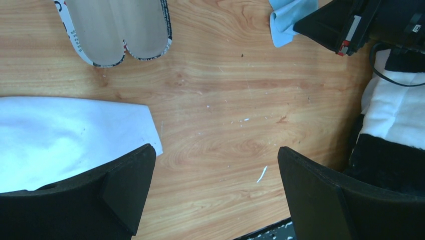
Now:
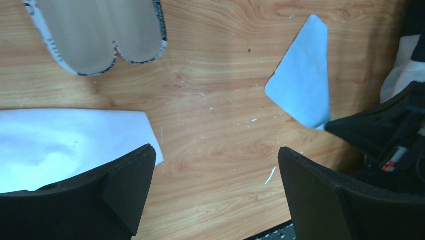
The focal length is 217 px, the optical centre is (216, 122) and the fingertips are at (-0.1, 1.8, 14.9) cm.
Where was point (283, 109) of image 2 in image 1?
[273, 111]
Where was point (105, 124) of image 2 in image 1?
[111, 115]
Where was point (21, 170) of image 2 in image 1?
[30, 152]
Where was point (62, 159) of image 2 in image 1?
[70, 144]
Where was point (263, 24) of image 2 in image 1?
[254, 33]
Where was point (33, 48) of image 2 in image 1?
[53, 43]
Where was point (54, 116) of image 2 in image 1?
[65, 105]
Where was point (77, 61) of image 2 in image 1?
[93, 52]
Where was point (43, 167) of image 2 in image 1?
[52, 150]
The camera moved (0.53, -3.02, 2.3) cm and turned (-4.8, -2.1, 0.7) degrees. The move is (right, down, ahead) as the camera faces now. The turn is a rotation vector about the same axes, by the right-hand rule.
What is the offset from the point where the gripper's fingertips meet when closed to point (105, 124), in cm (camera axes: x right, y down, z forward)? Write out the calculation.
In image 1: (111, 115)
Lens distortion: small
Corrected for the turn = (111, 115) rotated by (4.8, 2.1, -0.7) degrees = (120, 98)
Disparity in y = 98 - 124 = -26 px
Pixels from centre = 98 - 122 = -24 px
Depth = (focal length * move down - pixels from centre * move ahead) / disparity = (217 * (-3.02) - (-24) * 2.3) / (-26) = (-655.34 - (-55.2)) / (-26) = -600.14 / (-26) = 23.1 cm
Right of the camera = (x - centre x) * depth / focal length = (105 - 216) * 23.1 / 217 = -11.8 cm
Down from the camera = (y - centre y) * depth / focal length = (124 - 122) * 23.1 / 217 = 0.2 cm
From the fingertips = (right, down, depth) - fingertips = (-11.8, 0.2, 23.1) - (-0.1, 1.8, 14.9) = (-11.7, -1.6, 8.2) cm
Between the fingers? no
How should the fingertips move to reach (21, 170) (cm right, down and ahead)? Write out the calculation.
In image 1: (30, 152)
Lens distortion: small
Corrected for the turn = (30, 152) rotated by (4.8, 2.1, -0.7) degrees = (45, 135)
Disparity in y = 135 - 170 = -35 px
Pixels from centre = 135 - 122 = 13 px
Depth = (focal length * move down - pixels from centre * move ahead) / disparity = (217 * (-3.02) - 13 * 2.3) / (-35) = (-655.34 - 29.9) / (-35) = -685.24 / (-35) = 19.6 cm
Right of the camera ~ -17.8 cm
Down from the camera ~ 4.5 cm
From the fingertips = (right, down, depth) - fingertips = (-17.8, 4.5, 19.6) - (-0.1, 1.8, 14.9) = (-17.7, 2.7, 4.7) cm
Between the fingers? no
